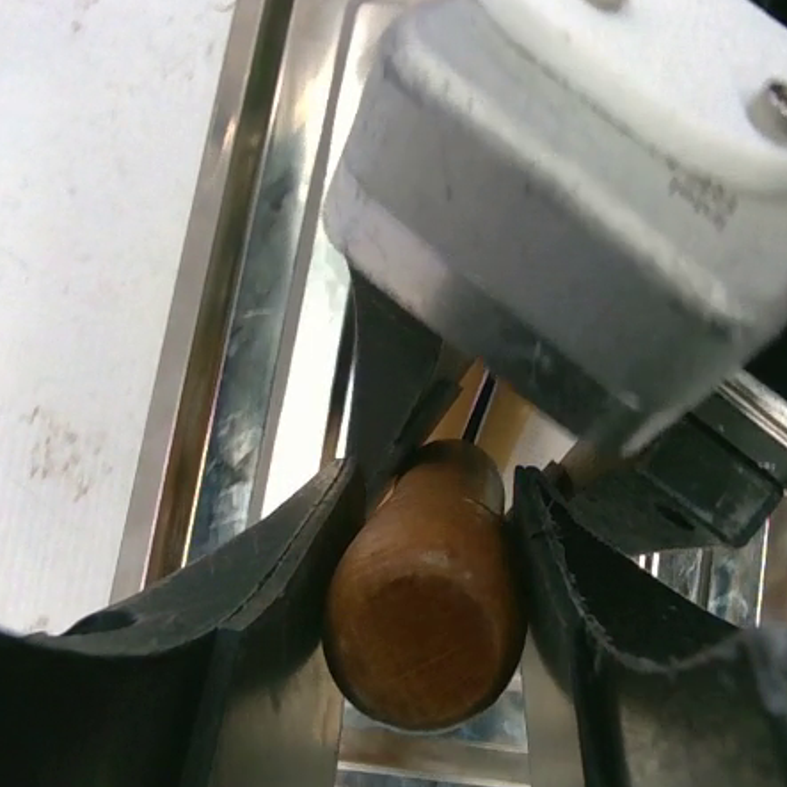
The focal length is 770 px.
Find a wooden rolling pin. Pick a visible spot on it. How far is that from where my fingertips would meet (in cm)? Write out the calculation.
Where the fingertips would meet: pixel (438, 481), depth: about 14.9 cm
Wooden rolling pin: pixel (427, 601), depth: about 9.9 cm
Ahead = object depth - fingertip depth = 9.9 - 14.9 = -5.0 cm
Right of the fingertips: about 0.0 cm
Down from the fingertips: about 1.0 cm
Total distance = sqrt(ahead^2 + right^2 + down^2) = sqrt((-5.0)^2 + 0.0^2 + 1.0^2) = 5.1 cm
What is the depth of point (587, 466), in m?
0.14
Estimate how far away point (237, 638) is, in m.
0.07
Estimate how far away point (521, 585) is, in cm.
10.8
